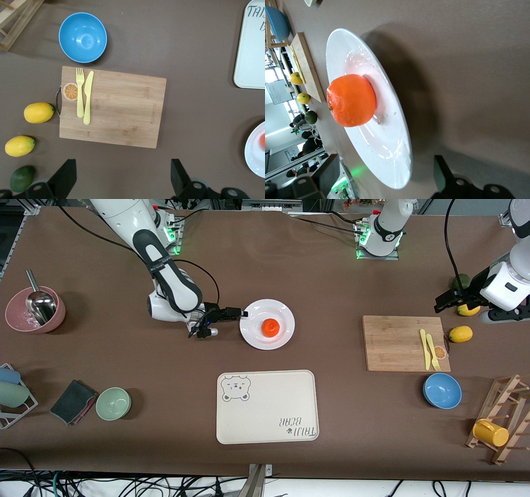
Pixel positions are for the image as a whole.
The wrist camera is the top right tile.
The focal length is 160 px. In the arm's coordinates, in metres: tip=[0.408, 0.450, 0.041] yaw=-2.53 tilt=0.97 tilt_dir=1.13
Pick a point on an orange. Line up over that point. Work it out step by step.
Orange: pixel (351, 99)
Where the gripper would land: (402, 149)
Gap right in the image: about -0.069 m
Gap up in the image: about 0.039 m
Image right, in the arm's axes = (cos(yaw), sin(yaw)) = (cos(-2.53), sin(-2.53)) = (-0.819, -0.574)
Image up, in the arm's axes = (-sin(yaw), cos(yaw)) = (0.574, -0.819)
Move = gap right * image right + gap up * image up = -0.069 * (-0.819, -0.574) + 0.039 * (0.574, -0.819) = (0.079, 0.008) m
Target = tip + move = (0.408, 0.450) + (0.079, 0.008) = (0.487, 0.458) m
Distance to move = sqrt(0.079^2 + 0.008^2) = 0.079 m
Lined up before the move (within 0.02 m)? 0.079 >= 0.02, so no
